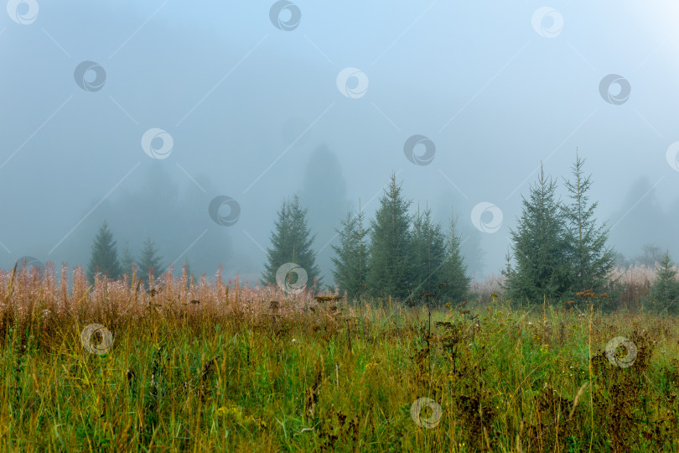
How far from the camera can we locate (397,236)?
17.7 metres

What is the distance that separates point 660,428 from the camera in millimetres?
2832

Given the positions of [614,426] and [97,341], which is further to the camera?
[97,341]

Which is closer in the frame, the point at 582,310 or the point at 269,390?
the point at 269,390

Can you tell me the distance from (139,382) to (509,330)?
6146mm

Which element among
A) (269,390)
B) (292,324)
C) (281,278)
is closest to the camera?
(269,390)

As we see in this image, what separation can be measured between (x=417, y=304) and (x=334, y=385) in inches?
484

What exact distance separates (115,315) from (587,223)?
55.9ft

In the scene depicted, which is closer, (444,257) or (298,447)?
(298,447)

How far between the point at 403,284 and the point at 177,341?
43.1 ft

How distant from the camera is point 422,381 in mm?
3461

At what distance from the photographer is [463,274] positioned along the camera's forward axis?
18328 mm

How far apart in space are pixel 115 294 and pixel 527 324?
298 inches

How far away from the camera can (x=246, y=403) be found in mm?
3336

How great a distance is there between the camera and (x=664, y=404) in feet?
12.3

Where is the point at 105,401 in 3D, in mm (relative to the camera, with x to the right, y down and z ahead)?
(-1815, 1354, 2904)

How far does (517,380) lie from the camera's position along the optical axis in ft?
13.5

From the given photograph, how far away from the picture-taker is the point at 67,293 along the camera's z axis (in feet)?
19.9

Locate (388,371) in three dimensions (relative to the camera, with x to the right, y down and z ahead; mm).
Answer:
(512, 1509, 3912)

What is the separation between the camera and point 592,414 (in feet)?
9.99

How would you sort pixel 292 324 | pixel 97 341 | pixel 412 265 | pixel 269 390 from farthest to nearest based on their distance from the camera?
pixel 412 265 → pixel 292 324 → pixel 97 341 → pixel 269 390

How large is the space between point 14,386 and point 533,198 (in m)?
16.9

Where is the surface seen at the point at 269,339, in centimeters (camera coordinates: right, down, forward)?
(-94, 151, 502)
